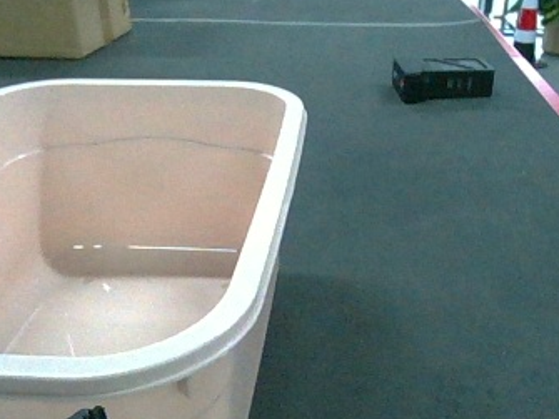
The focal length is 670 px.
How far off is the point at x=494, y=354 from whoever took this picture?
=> 454 mm
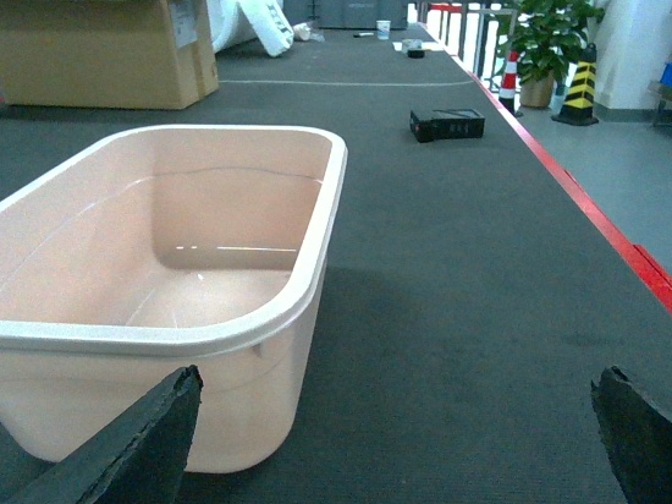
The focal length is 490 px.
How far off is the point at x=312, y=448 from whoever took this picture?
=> 344 mm
